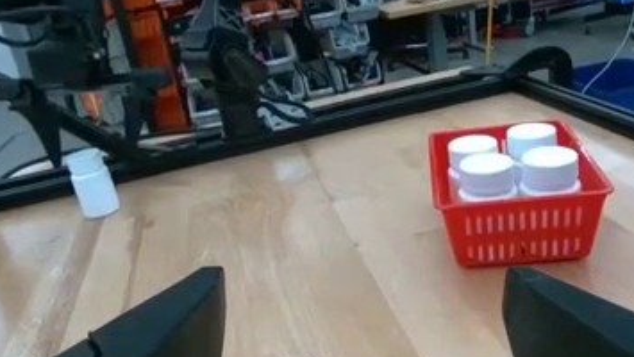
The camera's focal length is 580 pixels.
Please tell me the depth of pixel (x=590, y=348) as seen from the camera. 7.8 cm
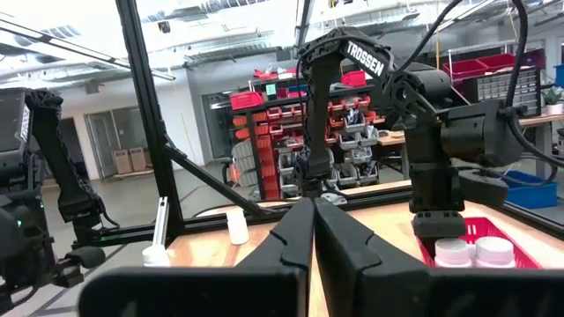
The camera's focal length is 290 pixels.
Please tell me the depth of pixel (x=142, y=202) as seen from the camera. 366.0 cm
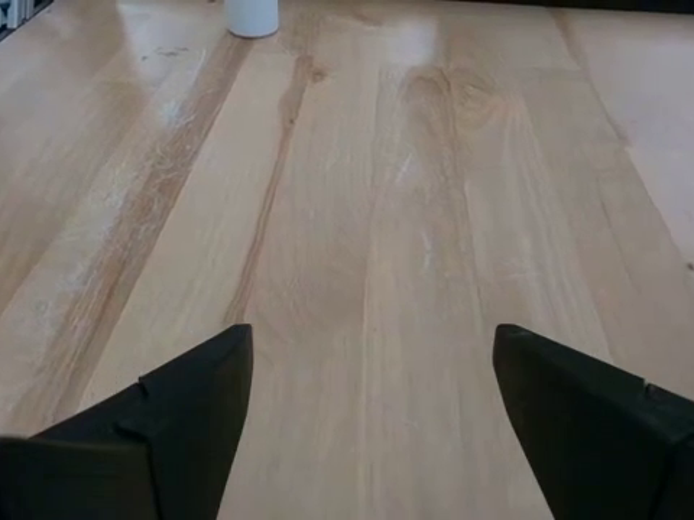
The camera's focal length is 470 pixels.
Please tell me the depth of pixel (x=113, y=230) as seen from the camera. 20.7 cm
